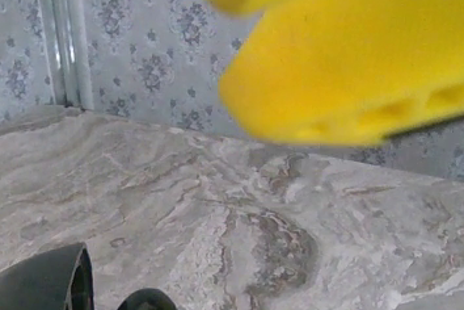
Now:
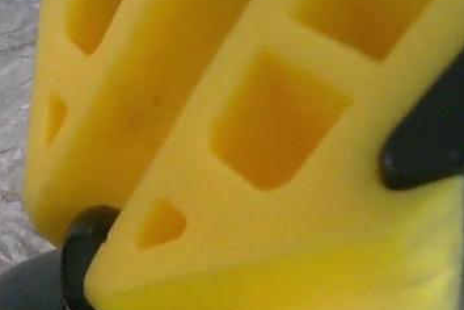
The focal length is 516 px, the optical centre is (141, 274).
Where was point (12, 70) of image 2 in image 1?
[145, 207]
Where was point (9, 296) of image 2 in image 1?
moved
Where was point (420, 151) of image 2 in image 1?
moved
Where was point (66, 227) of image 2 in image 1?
moved
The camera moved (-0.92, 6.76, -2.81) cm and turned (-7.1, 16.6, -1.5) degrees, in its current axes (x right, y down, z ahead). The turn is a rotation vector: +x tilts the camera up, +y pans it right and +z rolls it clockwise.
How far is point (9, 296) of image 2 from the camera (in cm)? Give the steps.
In image 1: it moved, so can't triangulate
Depth by eye ≈ 7.4 cm
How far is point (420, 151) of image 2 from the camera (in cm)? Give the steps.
In image 1: it moved, so can't triangulate
Depth by eye ≈ 3.6 cm
